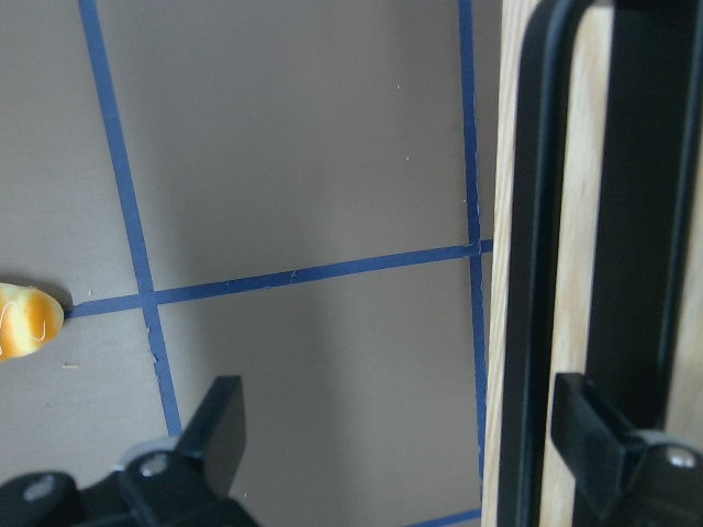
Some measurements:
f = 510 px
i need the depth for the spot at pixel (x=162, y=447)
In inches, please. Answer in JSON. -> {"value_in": 4.2}
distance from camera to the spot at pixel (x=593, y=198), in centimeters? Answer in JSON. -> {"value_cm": 14.8}
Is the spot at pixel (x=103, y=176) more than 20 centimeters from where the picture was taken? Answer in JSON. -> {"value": true}
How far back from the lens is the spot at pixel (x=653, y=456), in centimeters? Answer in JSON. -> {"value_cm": 10.2}
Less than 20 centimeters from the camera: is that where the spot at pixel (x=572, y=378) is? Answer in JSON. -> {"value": true}
